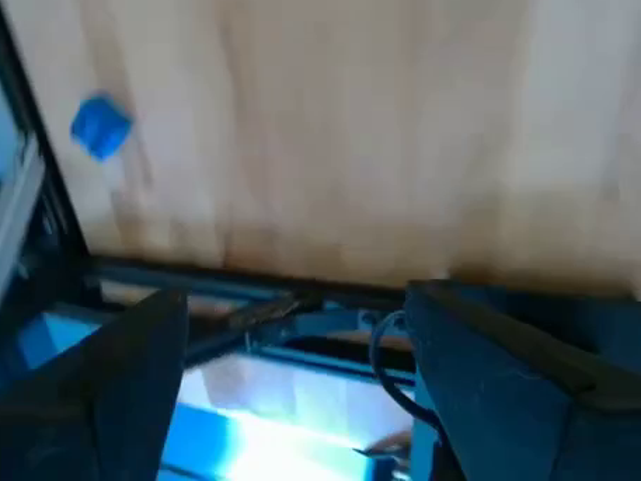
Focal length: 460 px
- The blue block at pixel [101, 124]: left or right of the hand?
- With respect to the fingers, the blue block at pixel [101, 124] is located on the left.
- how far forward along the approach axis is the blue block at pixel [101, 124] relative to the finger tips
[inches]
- Along the tool axis, the blue block at pixel [101, 124] sits beyond the tool tip by 9.0 inches.
